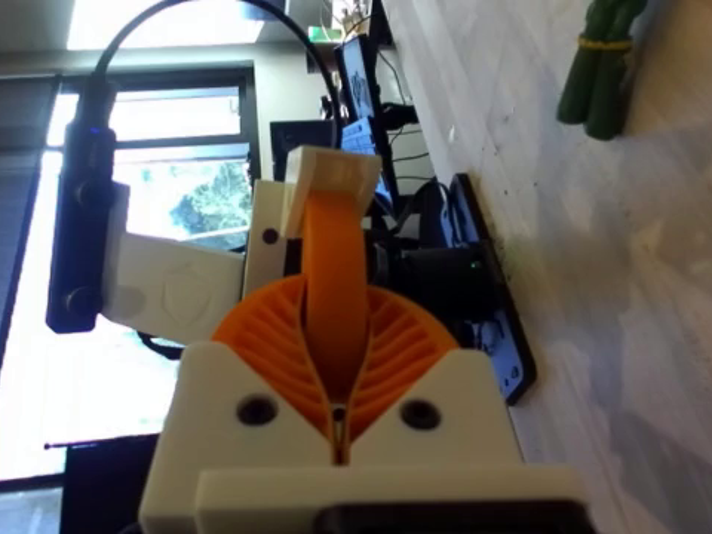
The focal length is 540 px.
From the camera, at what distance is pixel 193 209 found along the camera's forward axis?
2.726m

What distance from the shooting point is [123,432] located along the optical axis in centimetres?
208.9

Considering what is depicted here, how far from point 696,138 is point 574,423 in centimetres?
19.1

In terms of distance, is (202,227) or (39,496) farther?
(202,227)

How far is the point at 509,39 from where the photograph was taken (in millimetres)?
396

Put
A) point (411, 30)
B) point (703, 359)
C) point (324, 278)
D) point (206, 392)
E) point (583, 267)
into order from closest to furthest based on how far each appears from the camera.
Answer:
point (206, 392), point (324, 278), point (703, 359), point (583, 267), point (411, 30)

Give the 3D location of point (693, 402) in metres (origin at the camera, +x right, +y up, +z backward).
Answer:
(0.147, -0.059, -0.247)

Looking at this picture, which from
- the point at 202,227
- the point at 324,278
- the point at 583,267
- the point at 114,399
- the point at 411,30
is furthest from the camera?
the point at 202,227

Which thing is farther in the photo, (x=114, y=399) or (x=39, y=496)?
(x=114, y=399)

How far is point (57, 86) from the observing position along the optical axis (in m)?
2.903

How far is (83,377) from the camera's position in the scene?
85.78 inches

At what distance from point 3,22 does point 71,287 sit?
3.367 meters

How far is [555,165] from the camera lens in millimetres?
346

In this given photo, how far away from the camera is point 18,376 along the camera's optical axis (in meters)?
2.129

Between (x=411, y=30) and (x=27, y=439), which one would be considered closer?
(x=411, y=30)

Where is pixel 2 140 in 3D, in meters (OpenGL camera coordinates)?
(-1.823, 0.654, -2.674)

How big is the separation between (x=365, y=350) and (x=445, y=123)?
448 millimetres

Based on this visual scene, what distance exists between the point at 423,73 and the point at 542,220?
0.314 metres

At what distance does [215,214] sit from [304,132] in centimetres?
108.0

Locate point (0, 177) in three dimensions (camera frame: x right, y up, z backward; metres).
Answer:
(-1.749, 0.442, -2.556)

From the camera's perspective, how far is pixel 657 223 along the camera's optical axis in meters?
0.259

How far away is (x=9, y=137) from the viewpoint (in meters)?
2.691

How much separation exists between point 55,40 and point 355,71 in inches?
108.40
